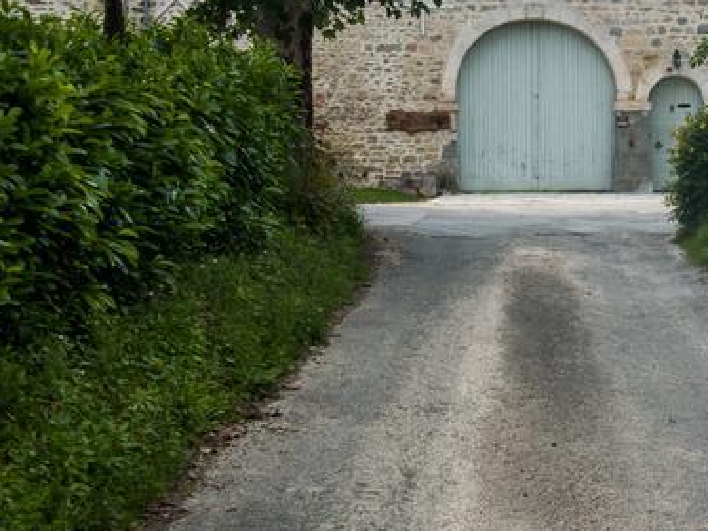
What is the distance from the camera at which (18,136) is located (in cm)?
738

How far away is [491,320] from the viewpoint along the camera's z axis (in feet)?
37.8

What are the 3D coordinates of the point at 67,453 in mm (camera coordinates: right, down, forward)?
(-1211, 803, 6567)

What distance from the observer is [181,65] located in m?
10.7

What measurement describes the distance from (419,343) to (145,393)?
10.5ft

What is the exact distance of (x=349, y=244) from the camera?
47.3 ft

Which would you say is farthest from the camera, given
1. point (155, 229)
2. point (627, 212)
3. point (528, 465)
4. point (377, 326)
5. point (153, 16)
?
point (153, 16)

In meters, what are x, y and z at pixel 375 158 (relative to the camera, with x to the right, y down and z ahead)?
(0.42, -1.97, 27.43)

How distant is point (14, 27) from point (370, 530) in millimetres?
3366

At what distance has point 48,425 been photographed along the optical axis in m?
6.72

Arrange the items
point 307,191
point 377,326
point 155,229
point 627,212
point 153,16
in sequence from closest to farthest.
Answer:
point 155,229, point 377,326, point 307,191, point 627,212, point 153,16

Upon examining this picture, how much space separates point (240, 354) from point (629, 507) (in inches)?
129

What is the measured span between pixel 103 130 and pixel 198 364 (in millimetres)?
1447

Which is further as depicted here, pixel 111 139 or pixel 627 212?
pixel 627 212

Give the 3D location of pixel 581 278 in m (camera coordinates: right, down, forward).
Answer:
(2.13, 0.13, 13.74)

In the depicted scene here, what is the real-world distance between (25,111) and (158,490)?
6.52ft

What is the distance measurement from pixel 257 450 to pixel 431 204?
15.2 m

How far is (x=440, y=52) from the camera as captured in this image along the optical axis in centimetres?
2700

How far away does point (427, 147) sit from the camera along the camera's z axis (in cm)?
2714

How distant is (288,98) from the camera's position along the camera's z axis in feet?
45.3

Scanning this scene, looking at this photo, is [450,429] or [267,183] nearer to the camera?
[450,429]

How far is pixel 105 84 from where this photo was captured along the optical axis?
8619mm
